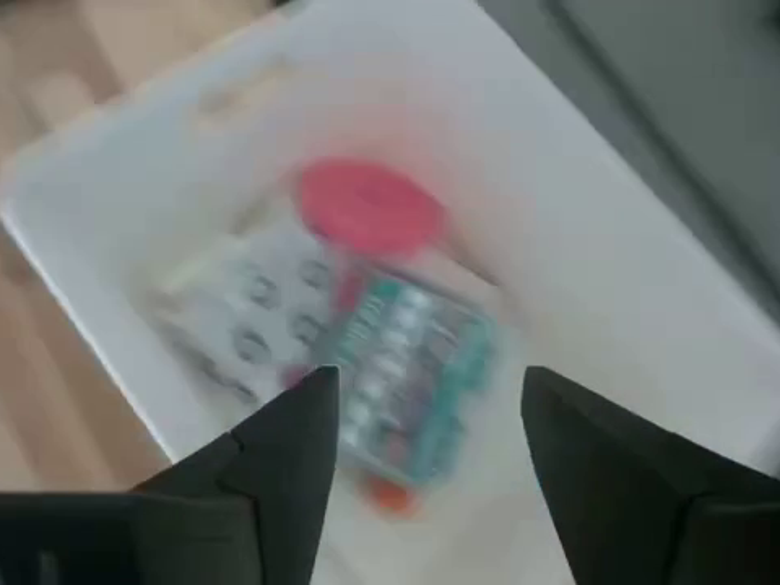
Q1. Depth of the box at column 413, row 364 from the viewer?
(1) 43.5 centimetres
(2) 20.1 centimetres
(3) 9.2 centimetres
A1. 1

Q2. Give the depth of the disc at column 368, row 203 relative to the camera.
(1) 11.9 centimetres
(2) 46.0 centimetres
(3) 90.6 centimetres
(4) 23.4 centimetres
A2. 2

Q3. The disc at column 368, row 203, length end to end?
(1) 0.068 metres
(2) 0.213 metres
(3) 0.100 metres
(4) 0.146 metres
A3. 4

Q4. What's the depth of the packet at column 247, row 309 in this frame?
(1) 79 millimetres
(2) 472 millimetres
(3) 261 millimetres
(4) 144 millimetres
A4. 2

